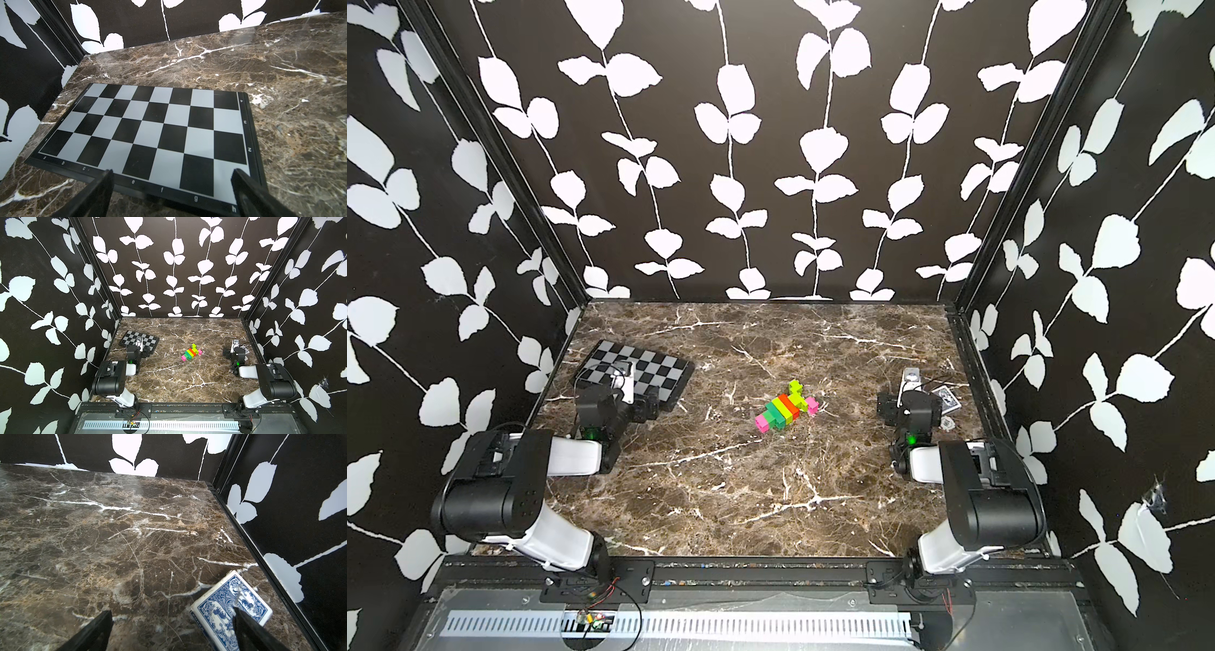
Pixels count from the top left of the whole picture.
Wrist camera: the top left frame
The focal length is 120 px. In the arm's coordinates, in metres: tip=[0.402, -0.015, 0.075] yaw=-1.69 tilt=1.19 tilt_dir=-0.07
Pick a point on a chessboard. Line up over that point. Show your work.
Chessboard: at (150, 131)
Spot straight below the gripper: (174, 183)
Offset right in the image ≈ -0.031 m
Offset up in the image ≈ 0.055 m
Image right, in the arm's axes = (cos(yaw), sin(yaw)) = (cos(-1.69), sin(-1.69)) = (-0.119, -0.993)
Image up, in the arm's axes = (-sin(yaw), cos(yaw)) = (0.993, -0.119)
Move = offset right · image right + offset up · image up = -0.031 · (-0.119, -0.993) + 0.055 · (0.993, -0.119) = (0.058, 0.024) m
New position = tip + move = (0.402, -0.015) + (0.058, 0.024) = (0.460, 0.009) m
Length of the move = √(0.058² + 0.024²) = 0.063 m
Lined up to begin with (within 0.02 m)? 0.063 ≥ 0.02, so no
